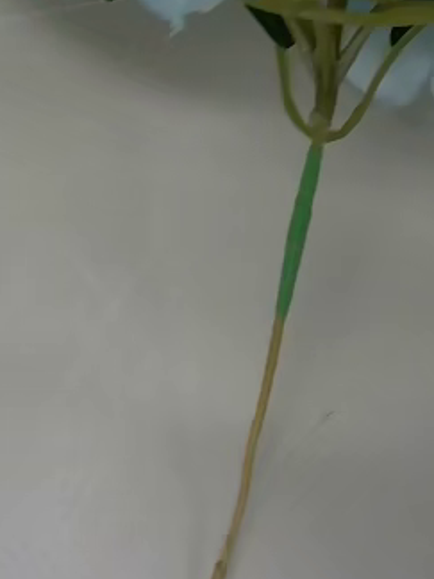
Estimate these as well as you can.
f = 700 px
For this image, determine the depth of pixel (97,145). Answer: Maybe 8.1 inches.
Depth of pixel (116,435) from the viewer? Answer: Its depth is about 9.7 inches.
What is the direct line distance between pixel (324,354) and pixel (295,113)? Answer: Roughly 3.1 inches in a straight line.
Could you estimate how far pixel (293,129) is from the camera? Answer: The depth is 7.8 inches.
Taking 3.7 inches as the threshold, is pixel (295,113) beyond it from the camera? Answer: yes
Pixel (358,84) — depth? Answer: Depth: 7.5 inches.
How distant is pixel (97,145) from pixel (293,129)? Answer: Just about 2.3 inches.
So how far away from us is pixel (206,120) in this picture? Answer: Roughly 7.8 inches.
